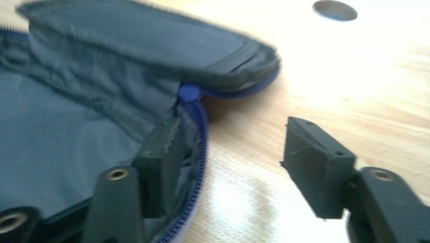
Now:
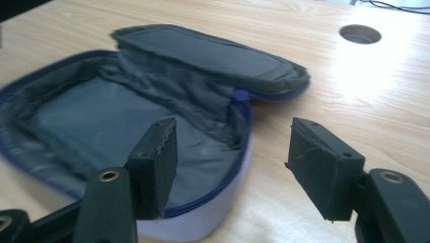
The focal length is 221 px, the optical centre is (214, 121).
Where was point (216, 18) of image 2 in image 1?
out of view
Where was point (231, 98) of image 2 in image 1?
[177, 97]
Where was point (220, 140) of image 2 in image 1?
hidden
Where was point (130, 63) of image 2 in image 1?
[43, 47]
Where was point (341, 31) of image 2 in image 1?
[314, 7]
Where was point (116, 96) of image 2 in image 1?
[23, 95]
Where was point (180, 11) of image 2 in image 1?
out of view
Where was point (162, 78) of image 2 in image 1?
[87, 69]
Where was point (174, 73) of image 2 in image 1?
[101, 63]
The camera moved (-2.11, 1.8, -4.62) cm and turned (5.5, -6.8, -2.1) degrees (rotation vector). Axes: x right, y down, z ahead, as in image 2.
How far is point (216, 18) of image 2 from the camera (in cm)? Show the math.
Same point in image 1: out of view, so can't triangulate
Depth by eye ≈ 34.2 cm
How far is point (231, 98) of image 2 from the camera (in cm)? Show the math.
Same point in image 1: (177, 97)
Lens distortion: small
Without the rotation = (177, 97) rotated by (-5.5, 6.8, 2.1) degrees = (204, 118)
Parallax in x = 204 − 231 = -27 px
Pixels from centre = 204 − 214 = -10 px
Depth = (focal length × move right − pixels from centre × move ahead) / parallax = (221 × (-2.11) − (-10) × (-4.62)) / (-27) = (-466.31 − 46.2) / (-27) = -512.51 / (-27) = 19.0 cm
